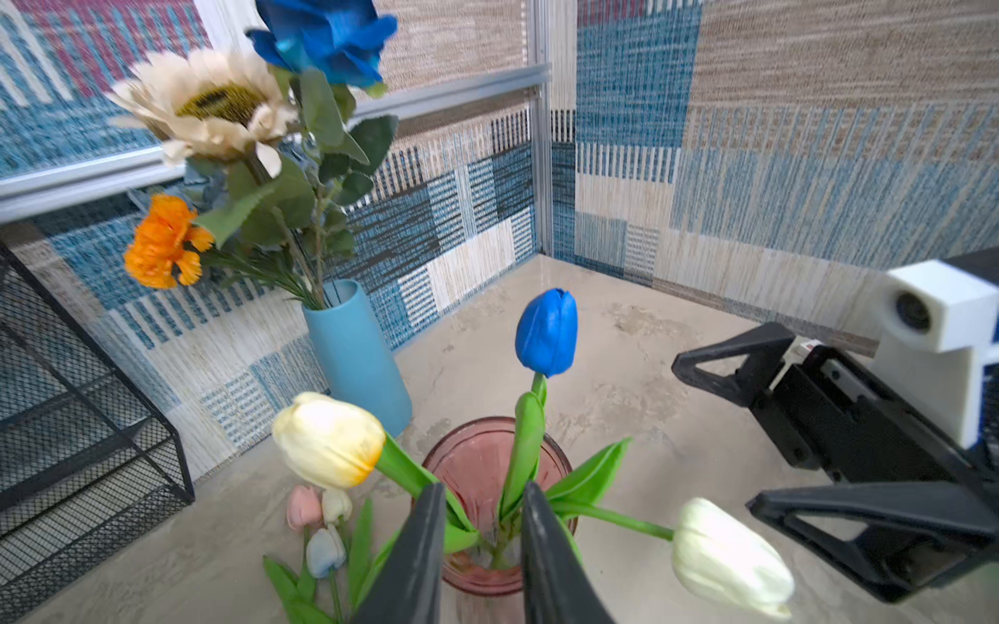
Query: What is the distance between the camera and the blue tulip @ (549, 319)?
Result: 0.178 meters
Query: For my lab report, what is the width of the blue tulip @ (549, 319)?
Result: 0.031 meters
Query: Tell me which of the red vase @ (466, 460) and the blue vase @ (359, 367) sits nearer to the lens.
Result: The red vase
